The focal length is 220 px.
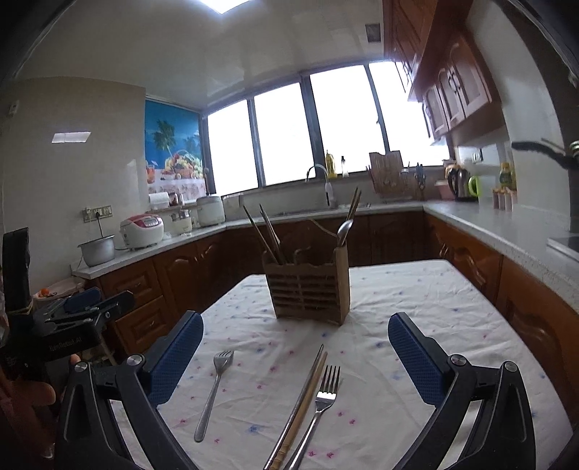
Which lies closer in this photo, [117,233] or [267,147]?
[117,233]

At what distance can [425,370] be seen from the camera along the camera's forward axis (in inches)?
2.60

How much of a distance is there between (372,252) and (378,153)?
817 millimetres

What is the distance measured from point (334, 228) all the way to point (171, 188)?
1632 mm

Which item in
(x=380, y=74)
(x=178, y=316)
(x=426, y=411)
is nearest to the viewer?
(x=426, y=411)

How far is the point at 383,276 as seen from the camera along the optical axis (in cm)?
53.7

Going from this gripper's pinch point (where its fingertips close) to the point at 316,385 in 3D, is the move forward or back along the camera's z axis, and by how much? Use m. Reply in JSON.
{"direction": "forward", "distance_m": 0.115}

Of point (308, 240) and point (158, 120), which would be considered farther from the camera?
point (158, 120)

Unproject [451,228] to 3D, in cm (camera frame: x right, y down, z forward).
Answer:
(60.6, -7.3, 69.7)

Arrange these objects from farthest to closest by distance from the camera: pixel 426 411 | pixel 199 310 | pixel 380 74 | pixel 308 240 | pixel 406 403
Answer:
pixel 380 74 > pixel 199 310 > pixel 308 240 > pixel 406 403 > pixel 426 411

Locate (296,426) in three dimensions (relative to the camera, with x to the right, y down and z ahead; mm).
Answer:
(4, 192, 184)

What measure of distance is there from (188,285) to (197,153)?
1.714 meters

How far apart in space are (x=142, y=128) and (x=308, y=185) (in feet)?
5.362

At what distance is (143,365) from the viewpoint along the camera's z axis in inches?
2.41

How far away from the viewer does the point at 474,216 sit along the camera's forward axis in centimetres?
61.5

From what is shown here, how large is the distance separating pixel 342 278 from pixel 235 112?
253.7 centimetres

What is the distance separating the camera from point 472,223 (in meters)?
0.523

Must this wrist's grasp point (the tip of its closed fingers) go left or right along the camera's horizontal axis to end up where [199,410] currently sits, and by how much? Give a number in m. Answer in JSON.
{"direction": "left", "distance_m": 0.121}

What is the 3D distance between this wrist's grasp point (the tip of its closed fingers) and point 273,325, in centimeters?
30.4

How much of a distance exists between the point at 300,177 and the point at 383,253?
120.0 centimetres

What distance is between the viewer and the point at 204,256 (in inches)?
57.50

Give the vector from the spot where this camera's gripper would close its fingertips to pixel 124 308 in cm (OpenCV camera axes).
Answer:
(-14.9, 1.6, 1.9)

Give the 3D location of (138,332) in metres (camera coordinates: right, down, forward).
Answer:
(-0.817, 0.445, 0.902)

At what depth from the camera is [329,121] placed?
1892 millimetres

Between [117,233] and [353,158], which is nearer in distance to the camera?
[117,233]

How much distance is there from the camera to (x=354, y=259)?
1.411m

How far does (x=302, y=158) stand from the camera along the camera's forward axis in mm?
2084
